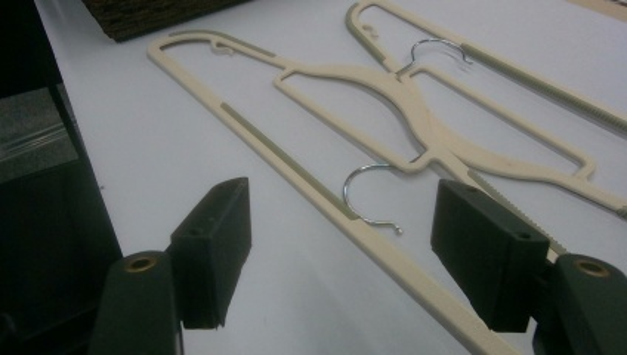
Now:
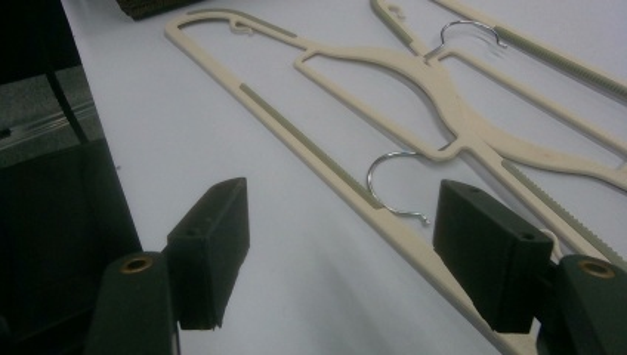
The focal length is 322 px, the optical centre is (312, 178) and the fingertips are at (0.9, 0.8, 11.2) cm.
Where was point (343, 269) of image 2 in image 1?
[322, 279]
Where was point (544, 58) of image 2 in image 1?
[506, 72]
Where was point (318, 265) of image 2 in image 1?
[298, 276]
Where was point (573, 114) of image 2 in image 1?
[532, 125]
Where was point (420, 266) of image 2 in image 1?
[394, 273]
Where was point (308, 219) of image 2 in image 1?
[287, 232]
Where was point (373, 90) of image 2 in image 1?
[348, 107]
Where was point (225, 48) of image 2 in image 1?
[206, 68]
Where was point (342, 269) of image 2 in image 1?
[320, 279]
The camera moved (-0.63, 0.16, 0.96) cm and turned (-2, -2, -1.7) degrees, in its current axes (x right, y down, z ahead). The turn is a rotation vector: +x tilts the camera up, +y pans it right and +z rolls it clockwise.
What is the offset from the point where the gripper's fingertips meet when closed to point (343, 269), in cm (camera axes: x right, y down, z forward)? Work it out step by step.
Same point in image 1: (322, 279)
Lens distortion: small
With the camera's turn undone = (322, 279) rotated by (2, 2, 1.7) degrees = (330, 267)
Disparity in x = 330 - 343 = -13 px
Pixels from centre = 330 - 312 = 18 px
Depth = (focal length * move right - pixels from centre * move ahead) / disparity = (322 * (-0.63) - 18 * 0.96) / (-13) = (-202.86 - 17.28) / (-13) = -220.14 / (-13) = 16.9 cm
Right of the camera = (x - centre x) * depth / focal length = (343 - 312) * 16.9 / 322 = 1.6 cm
Down from the camera = (y - centre y) * depth / focal length = (269 - 178) * 16.9 / 322 = 4.8 cm
From the fingertips = (right, down, depth) - fingertips = (1.6, 4.8, 16.9) - (0.9, 0.8, 11.2) = (0.7, 4.0, 5.7) cm
Between the fingers? no
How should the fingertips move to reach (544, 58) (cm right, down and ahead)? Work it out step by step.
Same point in image 1: (506, 72)
Lens distortion: small
With the camera's turn undone = (506, 72) rotated by (2, 2, 1.7) degrees = (528, 63)
Disparity in x = 528 - 544 = -16 px
Pixels from centre = 528 - 312 = 216 px
Depth = (focal length * move right - pixels from centre * move ahead) / disparity = (322 * (-0.63) - 216 * 0.96) / (-16) = (-202.86 - 207.36) / (-16) = -410.22 / (-16) = 25.6 cm
Right of the camera: about 18.7 cm
Down from the camera: about -9.7 cm
From the fingertips = (right, down, depth) - fingertips = (18.7, -9.7, 25.6) - (0.9, 0.8, 11.2) = (17.8, -10.5, 14.4) cm
Between the fingers? no
